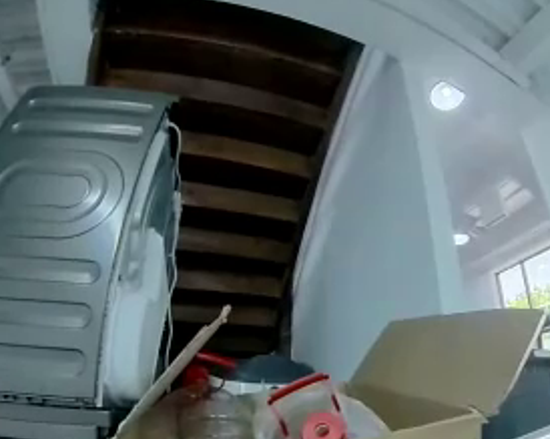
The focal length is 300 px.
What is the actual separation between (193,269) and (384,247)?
1.653 m

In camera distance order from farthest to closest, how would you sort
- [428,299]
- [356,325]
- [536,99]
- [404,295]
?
[536,99] > [356,325] > [404,295] > [428,299]

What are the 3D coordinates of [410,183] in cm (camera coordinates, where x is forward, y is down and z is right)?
(100.0, -14.4, 44.5)

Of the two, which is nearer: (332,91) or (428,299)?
(428,299)

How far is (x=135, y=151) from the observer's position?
0.835 metres

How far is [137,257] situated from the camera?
83.6 centimetres

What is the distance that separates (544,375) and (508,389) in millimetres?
831

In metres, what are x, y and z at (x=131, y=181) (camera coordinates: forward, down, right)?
(0.825, -0.110, -0.365)

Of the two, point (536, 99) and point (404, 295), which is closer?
point (404, 295)

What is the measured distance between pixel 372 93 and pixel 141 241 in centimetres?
138.5

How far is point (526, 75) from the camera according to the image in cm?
133.2

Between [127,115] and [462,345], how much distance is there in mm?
982

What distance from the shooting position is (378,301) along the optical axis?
3.334ft

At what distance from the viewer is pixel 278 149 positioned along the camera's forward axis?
79.29 inches

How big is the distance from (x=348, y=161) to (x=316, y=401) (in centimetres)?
155.9

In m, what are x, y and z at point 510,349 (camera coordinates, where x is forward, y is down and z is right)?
(0.367, 0.193, 0.386)

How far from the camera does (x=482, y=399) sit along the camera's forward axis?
12.71 inches

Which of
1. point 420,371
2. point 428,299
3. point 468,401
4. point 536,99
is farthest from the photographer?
point 536,99

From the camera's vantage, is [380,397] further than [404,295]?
No

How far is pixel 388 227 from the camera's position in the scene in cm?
107.7

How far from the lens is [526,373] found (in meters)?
0.702

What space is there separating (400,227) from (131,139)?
833 millimetres

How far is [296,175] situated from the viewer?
197.8 centimetres
